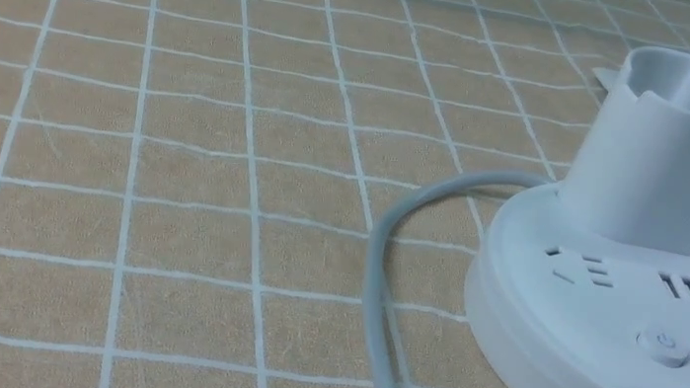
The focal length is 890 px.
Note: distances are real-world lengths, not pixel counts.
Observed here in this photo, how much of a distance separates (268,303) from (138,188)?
3.06 inches

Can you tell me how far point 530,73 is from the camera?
52.4 cm

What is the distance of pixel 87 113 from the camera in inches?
15.14

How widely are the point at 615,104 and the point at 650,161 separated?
0.02 m

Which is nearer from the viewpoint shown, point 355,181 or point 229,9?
point 355,181

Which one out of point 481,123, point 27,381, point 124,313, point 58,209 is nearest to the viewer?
point 27,381

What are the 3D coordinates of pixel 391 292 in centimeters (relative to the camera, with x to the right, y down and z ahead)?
(1.7, 3.7, 33.7)

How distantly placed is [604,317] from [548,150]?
167 mm

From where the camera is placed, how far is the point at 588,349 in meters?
0.29

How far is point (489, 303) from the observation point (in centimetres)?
31.7

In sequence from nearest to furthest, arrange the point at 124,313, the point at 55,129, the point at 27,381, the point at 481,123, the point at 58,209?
the point at 27,381, the point at 124,313, the point at 58,209, the point at 55,129, the point at 481,123

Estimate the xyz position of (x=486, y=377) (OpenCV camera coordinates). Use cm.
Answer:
(4.9, 6.4, 31.2)

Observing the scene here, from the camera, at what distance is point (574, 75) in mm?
535

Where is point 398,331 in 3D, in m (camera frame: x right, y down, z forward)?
(0.019, 0.049, 0.320)

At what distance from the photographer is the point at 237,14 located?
0.50m

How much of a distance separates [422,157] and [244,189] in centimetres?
9.5

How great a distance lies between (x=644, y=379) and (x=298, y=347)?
0.11 metres

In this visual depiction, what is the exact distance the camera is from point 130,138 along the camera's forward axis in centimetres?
37.8

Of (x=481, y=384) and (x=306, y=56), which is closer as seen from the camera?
(x=481, y=384)

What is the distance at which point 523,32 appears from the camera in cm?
56.9

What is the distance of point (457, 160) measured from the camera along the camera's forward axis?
16.77 inches

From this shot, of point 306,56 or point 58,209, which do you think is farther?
point 306,56

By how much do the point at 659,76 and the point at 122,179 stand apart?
0.678 ft
